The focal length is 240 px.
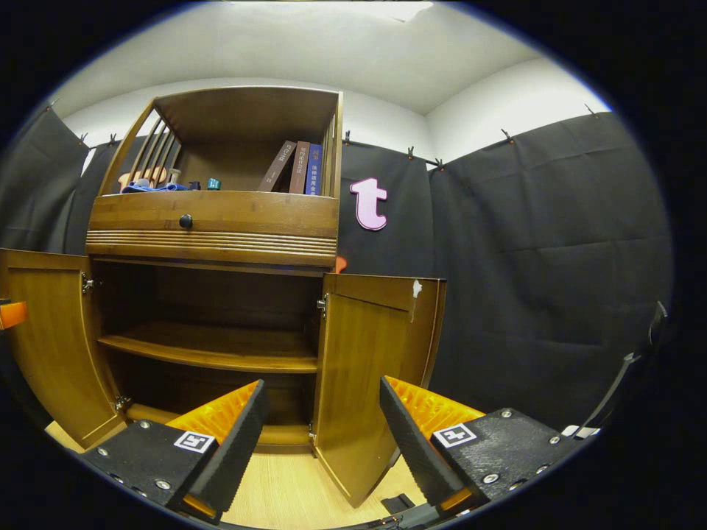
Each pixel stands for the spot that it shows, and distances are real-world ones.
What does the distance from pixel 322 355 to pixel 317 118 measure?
0.801 m

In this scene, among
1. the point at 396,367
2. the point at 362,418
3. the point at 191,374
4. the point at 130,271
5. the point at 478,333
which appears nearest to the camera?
the point at 396,367

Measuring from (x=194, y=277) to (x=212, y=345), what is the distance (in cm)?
36.2

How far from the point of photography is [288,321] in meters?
0.831

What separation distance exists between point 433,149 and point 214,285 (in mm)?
2419

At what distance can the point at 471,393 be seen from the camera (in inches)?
33.09

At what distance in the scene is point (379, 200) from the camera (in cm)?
116.5

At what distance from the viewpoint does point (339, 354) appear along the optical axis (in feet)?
1.193

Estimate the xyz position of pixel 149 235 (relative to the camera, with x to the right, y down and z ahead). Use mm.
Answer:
(-394, -72, 330)

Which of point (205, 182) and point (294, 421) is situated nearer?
point (294, 421)

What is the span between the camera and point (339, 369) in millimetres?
360

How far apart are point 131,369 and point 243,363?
521mm

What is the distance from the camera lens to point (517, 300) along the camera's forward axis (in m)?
0.788

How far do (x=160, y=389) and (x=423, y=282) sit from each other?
0.977 m

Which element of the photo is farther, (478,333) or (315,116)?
(478,333)

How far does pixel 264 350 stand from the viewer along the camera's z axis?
528 millimetres

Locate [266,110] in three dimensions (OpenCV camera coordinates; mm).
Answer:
(-257, -581, 576)

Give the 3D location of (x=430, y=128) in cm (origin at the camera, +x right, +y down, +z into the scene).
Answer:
(93.7, -173.8, 214.9)

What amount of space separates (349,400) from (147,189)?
673mm

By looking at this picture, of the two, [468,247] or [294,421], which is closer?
[294,421]

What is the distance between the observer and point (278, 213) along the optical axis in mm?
422

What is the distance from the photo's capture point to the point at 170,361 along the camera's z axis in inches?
14.32

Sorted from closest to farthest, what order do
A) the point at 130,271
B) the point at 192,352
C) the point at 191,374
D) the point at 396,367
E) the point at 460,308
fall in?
the point at 396,367 → the point at 192,352 → the point at 130,271 → the point at 191,374 → the point at 460,308
